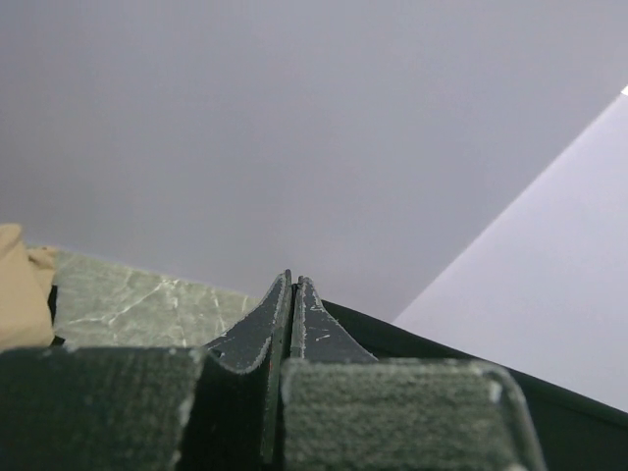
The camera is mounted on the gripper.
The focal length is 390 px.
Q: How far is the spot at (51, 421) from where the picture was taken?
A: About 3.0 centimetres.
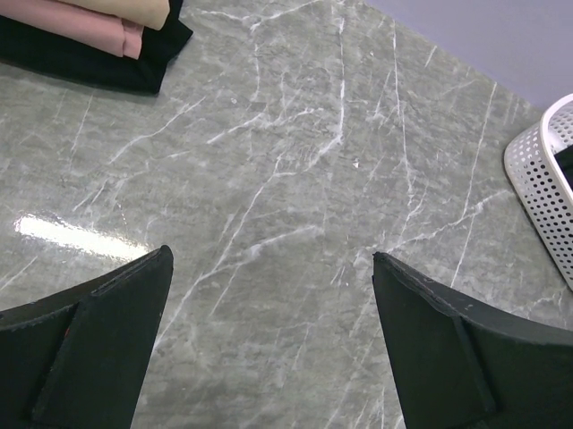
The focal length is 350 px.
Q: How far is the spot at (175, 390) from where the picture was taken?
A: About 31.9 centimetres.
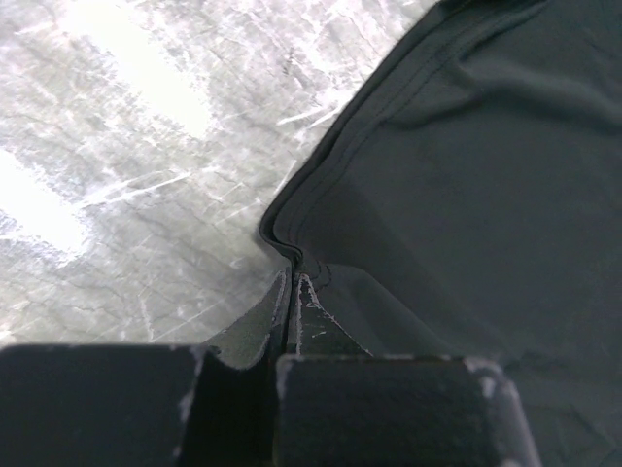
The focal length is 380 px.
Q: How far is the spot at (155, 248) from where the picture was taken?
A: About 17.3 centimetres.
